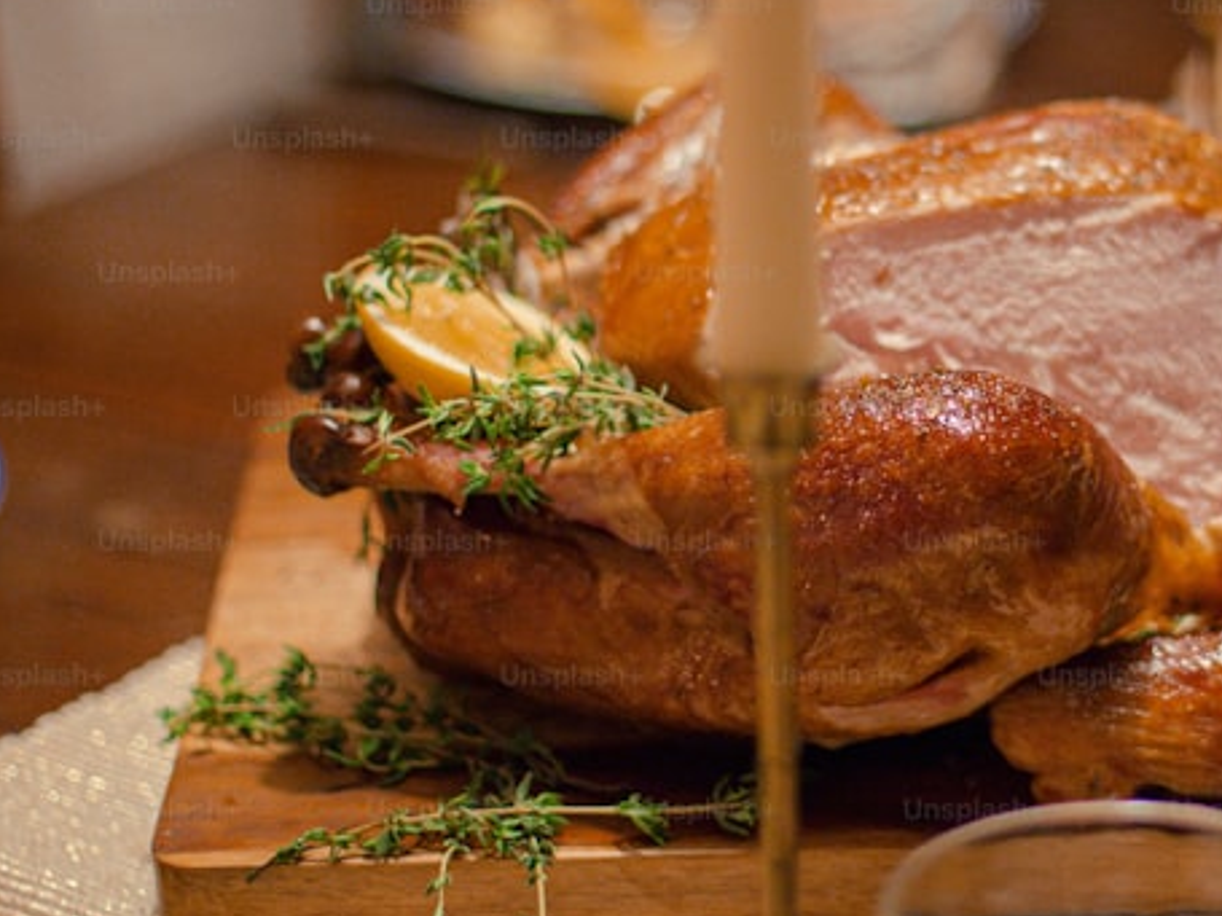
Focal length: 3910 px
The Euclidean distance from the thyme sprig @ column 449, row 826 to the roasted turkey @ column 1013, row 466 measures 0.158 meters.
